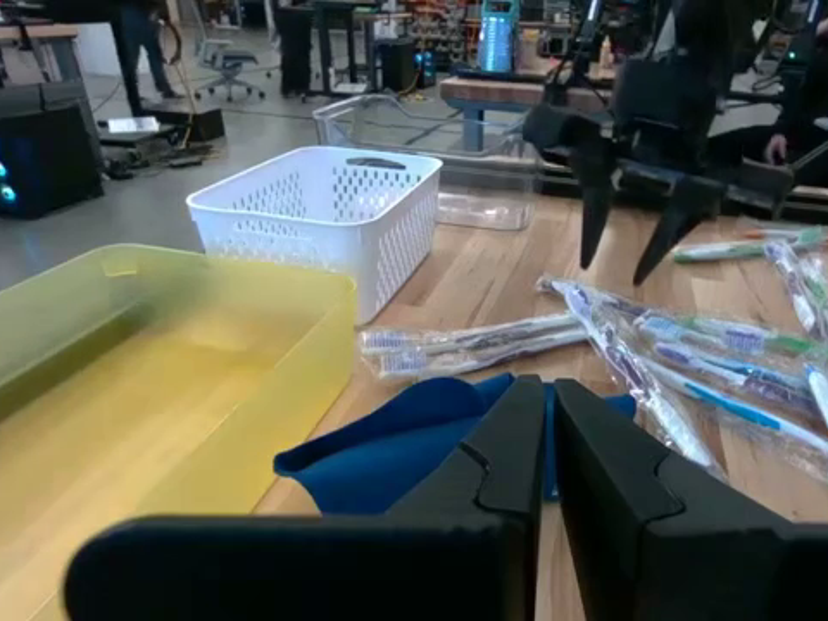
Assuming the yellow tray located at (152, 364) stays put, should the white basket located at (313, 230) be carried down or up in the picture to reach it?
down
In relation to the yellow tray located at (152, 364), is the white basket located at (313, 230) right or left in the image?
right
